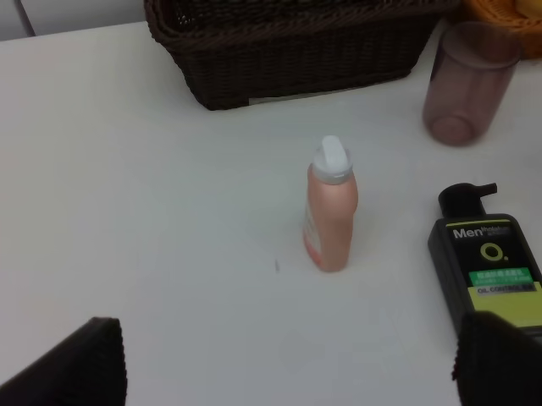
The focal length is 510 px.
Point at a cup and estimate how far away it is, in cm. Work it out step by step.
Location: (467, 85)
Edges: (439, 142), (490, 25)
Apparent size = √((490 - 439)² + (142 - 25)²) = 128 px
Real size ≈ 11.1 cm
Depth = focal length × real size / apparent size = 510 × 11.1 / 128 = 44.2 cm
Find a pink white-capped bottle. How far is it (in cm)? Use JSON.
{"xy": [331, 211], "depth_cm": 35.6}
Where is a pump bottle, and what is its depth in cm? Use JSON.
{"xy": [486, 271], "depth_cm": 37.1}
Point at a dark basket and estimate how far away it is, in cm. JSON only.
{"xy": [296, 42], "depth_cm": 47.4}
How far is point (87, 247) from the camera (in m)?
0.44
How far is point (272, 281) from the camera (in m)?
0.42
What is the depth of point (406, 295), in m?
0.41
